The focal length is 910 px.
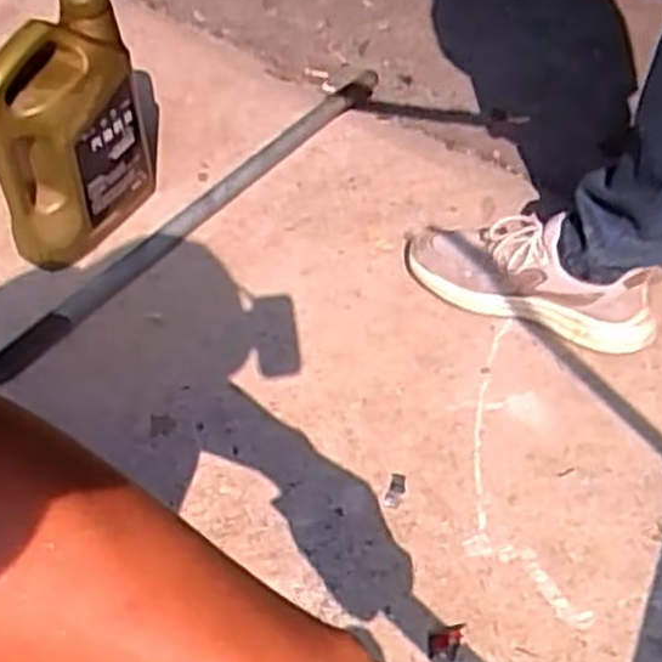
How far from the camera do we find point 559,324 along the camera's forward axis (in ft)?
3.293

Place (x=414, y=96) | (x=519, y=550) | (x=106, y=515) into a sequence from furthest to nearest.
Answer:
(x=414, y=96) → (x=519, y=550) → (x=106, y=515)

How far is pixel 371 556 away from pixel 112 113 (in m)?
0.551

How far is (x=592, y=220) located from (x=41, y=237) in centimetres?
60.0

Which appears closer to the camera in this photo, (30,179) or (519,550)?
(519,550)

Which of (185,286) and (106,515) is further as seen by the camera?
(185,286)

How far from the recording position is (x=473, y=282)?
1.015 metres

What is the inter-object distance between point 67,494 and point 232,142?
3.150 ft

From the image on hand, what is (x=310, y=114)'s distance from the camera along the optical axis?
1233 millimetres

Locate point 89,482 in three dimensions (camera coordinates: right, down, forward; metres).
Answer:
(-0.084, 0.053, 0.312)

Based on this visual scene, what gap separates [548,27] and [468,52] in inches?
5.77

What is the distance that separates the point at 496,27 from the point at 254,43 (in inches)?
15.50

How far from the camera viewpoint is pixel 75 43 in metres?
0.951

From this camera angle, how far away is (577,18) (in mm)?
1521

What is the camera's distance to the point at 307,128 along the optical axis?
122.4cm

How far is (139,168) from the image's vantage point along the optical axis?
3.599 feet

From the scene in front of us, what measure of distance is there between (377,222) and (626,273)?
0.306 meters

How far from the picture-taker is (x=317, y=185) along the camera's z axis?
1.171 meters

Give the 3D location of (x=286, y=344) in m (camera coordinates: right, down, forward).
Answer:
(-0.049, 0.015, 1.000)

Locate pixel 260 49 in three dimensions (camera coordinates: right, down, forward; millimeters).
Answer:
(-106, -420, 1382)

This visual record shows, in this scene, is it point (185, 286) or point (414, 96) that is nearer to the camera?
point (185, 286)

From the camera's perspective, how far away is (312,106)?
1277 millimetres

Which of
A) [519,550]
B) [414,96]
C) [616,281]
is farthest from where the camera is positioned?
[414,96]
